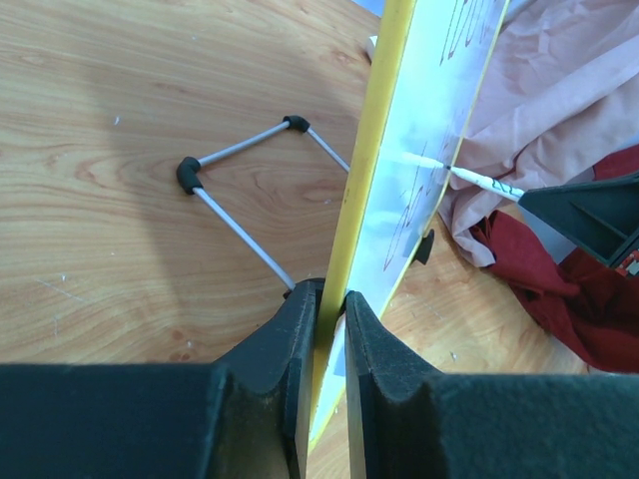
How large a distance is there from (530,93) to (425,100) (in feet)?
1.44

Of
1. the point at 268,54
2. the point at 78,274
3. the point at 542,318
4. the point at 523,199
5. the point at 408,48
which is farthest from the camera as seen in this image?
the point at 542,318

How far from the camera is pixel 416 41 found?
0.348 feet

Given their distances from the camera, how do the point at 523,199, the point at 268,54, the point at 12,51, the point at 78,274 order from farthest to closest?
the point at 268,54, the point at 523,199, the point at 12,51, the point at 78,274

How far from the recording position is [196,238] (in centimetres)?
24.6

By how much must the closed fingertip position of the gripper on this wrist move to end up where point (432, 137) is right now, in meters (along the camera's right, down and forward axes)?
(0.048, -0.067, 0.046)

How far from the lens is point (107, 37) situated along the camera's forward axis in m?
0.27

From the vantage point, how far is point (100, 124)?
238 mm

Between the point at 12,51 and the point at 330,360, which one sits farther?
the point at 12,51

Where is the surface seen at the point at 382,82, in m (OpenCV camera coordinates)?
(0.015, -0.037, 0.102)

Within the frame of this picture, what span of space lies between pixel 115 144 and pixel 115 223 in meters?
0.05

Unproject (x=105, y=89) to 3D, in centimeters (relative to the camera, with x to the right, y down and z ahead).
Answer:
(-12.4, -8.7, 25.2)

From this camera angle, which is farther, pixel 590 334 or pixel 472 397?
pixel 590 334

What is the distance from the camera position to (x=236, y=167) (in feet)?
0.98

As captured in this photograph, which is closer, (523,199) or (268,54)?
(523,199)

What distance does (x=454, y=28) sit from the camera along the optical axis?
14.9 centimetres

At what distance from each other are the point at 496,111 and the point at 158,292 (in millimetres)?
442

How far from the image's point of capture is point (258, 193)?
0.30m

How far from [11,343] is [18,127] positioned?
0.10 metres

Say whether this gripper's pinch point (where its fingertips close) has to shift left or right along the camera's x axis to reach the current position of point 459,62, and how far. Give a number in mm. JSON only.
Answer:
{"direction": "right", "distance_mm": 59}

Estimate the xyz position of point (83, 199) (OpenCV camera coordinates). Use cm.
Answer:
(-11.5, -2.0, 21.1)

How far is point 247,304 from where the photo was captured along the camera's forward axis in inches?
9.75

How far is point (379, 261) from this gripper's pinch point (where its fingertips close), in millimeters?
37

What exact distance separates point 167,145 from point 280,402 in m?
0.24

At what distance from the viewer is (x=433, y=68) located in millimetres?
140

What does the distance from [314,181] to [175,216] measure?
0.14 m

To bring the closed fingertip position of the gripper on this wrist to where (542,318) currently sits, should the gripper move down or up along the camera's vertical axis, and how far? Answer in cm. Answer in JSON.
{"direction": "down", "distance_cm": 7.9}
